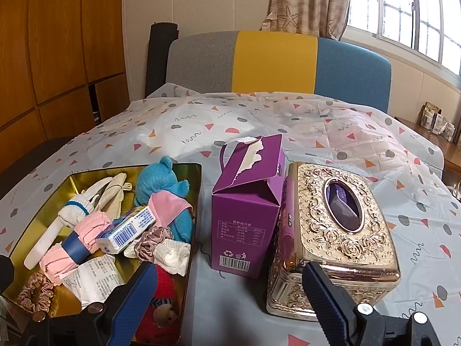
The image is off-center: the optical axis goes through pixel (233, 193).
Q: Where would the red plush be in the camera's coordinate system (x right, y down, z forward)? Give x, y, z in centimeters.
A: (-6.2, 11.1, 16.1)
